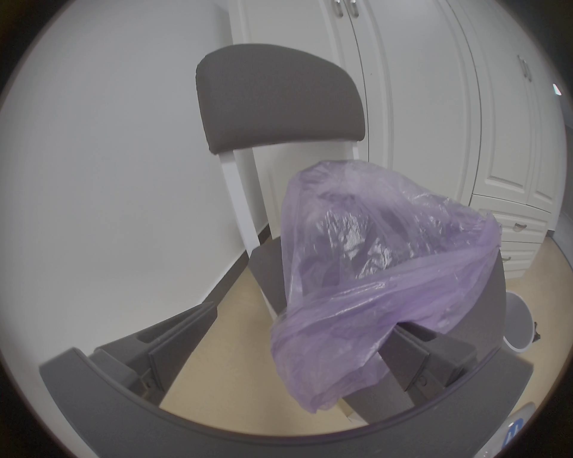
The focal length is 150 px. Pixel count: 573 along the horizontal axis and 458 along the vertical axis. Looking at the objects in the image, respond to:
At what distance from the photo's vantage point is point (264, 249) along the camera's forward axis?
28.5cm

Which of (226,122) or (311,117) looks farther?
(311,117)

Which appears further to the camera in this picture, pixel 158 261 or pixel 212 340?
pixel 212 340

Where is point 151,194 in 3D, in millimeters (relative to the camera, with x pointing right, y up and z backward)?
(-433, 112, -394)

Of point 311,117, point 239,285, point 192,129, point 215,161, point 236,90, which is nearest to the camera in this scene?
point 236,90

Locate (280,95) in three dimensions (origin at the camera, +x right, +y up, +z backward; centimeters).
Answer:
(-1.0, 22.3, -20.7)

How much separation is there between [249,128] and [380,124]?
0.390 meters

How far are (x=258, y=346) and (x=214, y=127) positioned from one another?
655mm

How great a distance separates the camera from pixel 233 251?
0.796m

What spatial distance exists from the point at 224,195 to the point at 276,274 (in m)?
0.597

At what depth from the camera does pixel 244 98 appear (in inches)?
7.20

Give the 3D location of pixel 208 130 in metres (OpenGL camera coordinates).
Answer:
(-0.112, 0.144, -0.186)

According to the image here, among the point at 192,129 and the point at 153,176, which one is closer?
the point at 153,176

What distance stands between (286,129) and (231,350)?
707 mm

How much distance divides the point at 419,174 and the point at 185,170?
31.91 inches

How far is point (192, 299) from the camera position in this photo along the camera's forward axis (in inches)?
21.58

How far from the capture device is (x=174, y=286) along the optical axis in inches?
18.86

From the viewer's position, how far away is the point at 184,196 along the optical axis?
51.3 cm

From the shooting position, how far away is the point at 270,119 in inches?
8.41

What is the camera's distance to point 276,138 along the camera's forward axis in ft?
0.779

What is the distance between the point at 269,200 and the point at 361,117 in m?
0.445

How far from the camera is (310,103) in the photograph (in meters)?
0.239

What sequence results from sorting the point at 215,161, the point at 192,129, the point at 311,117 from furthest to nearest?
the point at 215,161
the point at 192,129
the point at 311,117
